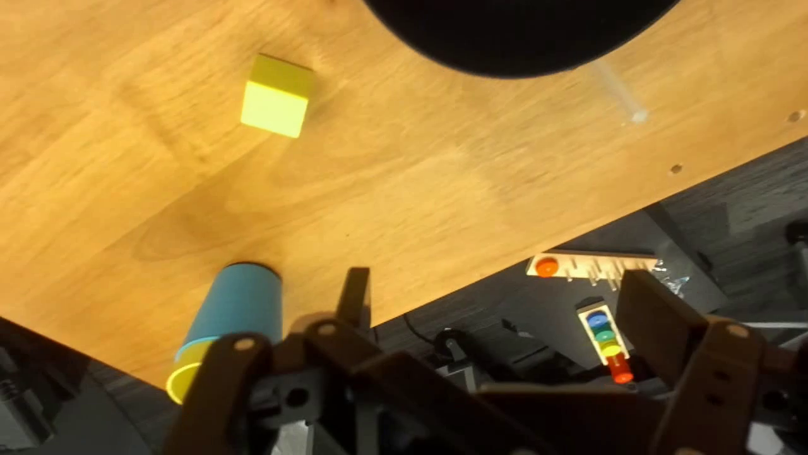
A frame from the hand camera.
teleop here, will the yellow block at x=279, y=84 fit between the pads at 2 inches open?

Yes

